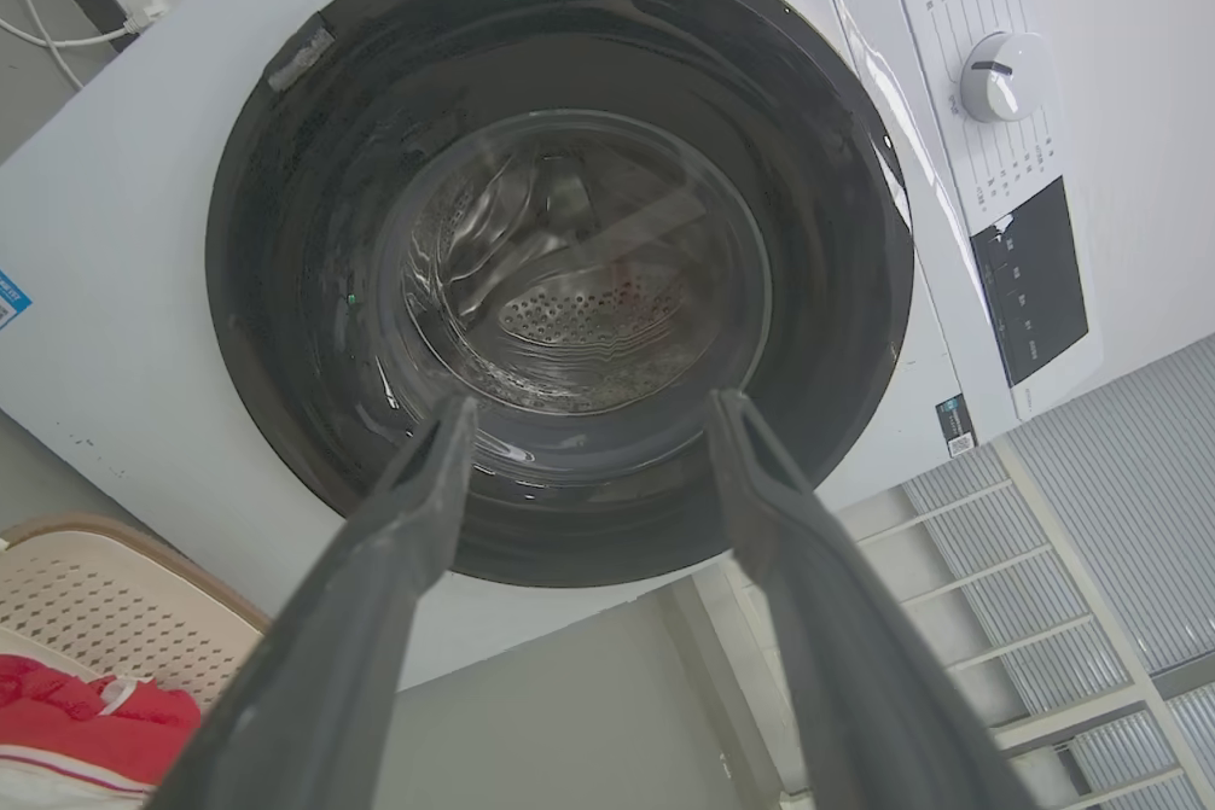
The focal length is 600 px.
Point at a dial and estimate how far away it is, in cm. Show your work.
Location: (1006, 77)
Edges: (1007, 33), (1007, 121)
Apparent span = 121 - 33 = 88 px
Physical span ≈ 5.5 cm
Distance from the camera = focal length × physical span / apparent span = 600 × 5.5 / 88 = 37.5 cm
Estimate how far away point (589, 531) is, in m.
0.533
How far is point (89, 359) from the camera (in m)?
0.465
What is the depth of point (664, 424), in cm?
54.4
